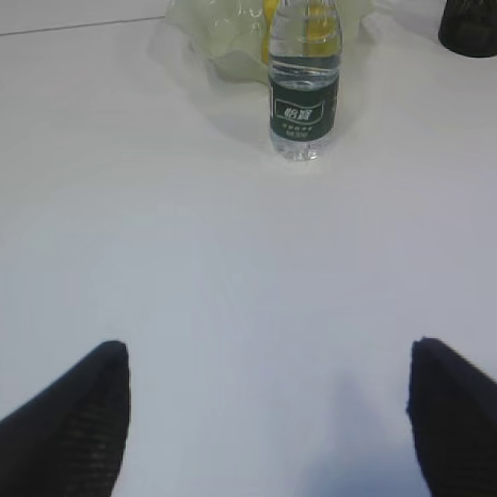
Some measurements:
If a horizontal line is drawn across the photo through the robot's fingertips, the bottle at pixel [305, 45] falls above it.
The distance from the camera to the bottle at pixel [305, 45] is 403 mm.
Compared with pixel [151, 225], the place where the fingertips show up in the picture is lower.
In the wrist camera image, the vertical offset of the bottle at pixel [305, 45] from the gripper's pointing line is 66 mm up.
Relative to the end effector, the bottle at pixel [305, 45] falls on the right.
